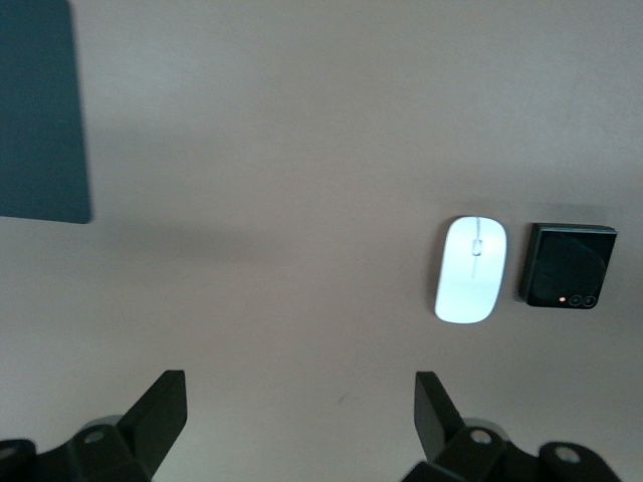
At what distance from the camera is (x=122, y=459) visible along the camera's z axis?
90 mm

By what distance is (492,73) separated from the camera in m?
0.341

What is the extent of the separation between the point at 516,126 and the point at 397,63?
123mm

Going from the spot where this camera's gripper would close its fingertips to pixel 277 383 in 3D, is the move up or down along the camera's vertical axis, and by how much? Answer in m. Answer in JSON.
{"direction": "down", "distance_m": 0.096}

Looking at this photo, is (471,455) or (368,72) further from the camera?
(368,72)

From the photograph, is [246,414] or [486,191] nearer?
[486,191]

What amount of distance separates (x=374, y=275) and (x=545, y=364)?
216mm

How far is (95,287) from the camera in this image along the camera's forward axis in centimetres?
42.1

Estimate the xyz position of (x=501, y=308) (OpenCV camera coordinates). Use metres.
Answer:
(0.186, 0.067, 0.406)

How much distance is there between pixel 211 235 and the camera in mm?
397

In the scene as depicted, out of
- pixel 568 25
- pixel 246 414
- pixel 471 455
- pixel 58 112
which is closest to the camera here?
pixel 471 455

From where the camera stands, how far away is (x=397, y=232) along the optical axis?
38.7 cm

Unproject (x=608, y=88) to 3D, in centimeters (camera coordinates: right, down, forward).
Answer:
(25.0, -13.8, 34.1)

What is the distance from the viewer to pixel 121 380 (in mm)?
455

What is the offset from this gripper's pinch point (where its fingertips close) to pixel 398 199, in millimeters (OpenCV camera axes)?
(82, -107, 214)

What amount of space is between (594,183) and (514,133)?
0.093 meters

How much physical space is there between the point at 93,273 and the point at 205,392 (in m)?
0.182

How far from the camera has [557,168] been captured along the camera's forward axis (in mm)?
363

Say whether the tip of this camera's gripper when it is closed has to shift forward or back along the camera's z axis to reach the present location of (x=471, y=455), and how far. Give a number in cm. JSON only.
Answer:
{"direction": "back", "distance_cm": 6.7}

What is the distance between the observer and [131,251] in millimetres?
406

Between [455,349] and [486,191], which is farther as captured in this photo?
[455,349]

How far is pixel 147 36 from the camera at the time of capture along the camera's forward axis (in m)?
0.345

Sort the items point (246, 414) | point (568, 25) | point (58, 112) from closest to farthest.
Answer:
point (568, 25), point (58, 112), point (246, 414)

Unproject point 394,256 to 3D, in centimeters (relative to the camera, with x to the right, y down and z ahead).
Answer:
(7.1, 1.1, 39.5)

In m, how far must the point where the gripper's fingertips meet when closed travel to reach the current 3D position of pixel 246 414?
0.337

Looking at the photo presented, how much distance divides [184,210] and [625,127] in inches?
16.60

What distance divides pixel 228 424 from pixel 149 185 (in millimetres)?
293
